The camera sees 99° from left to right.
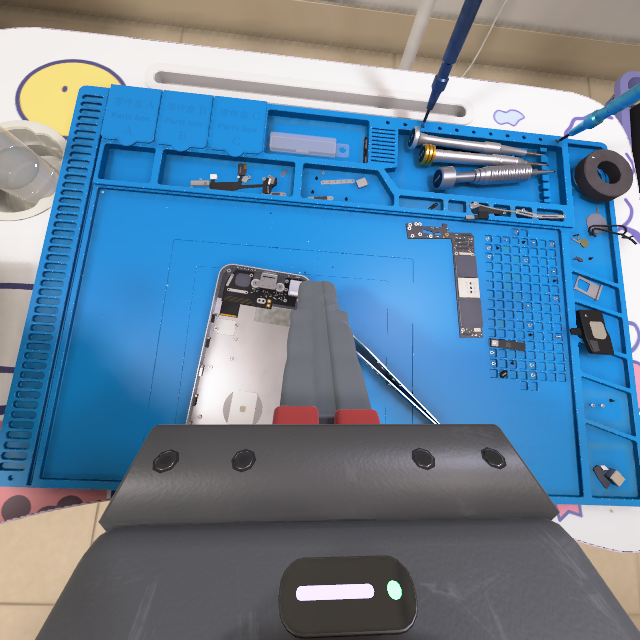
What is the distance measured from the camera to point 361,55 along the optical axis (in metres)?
0.779

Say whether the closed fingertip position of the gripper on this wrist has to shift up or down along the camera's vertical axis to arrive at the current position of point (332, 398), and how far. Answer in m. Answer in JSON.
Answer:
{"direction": "down", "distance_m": 0.041}

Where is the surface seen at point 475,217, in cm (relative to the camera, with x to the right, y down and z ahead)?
(12.4, -8.2, 21.6)

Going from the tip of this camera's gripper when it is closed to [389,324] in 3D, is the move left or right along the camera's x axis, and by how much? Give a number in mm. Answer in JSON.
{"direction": "right", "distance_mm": 55}

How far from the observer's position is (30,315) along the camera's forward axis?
0.186 metres

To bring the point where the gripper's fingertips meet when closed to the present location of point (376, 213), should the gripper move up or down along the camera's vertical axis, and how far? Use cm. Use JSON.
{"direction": "up", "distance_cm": 6.9}

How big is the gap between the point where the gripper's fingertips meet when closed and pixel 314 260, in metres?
0.051

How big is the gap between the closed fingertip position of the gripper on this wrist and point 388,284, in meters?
0.070

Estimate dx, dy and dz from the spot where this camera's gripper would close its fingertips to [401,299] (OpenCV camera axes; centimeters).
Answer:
(6.5, 0.1, 4.1)

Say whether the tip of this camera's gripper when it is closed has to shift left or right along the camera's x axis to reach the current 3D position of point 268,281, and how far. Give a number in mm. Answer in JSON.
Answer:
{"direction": "left", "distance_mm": 36}

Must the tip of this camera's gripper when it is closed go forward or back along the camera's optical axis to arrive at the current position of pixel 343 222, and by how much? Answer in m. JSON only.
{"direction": "forward", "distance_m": 0.047}

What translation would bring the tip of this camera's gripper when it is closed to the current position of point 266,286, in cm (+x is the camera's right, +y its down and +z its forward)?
(-3.7, -0.8, 3.2)

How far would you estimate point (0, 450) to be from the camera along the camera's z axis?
0.565ft

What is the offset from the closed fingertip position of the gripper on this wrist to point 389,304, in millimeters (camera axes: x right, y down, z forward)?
(56, 5, 40)

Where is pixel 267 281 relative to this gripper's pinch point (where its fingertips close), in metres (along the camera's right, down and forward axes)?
(-0.037, -0.012, 0.032)

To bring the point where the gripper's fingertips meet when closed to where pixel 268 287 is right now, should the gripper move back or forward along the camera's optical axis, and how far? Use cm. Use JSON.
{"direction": "forward", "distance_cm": 3.2}

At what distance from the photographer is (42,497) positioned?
17.5 centimetres
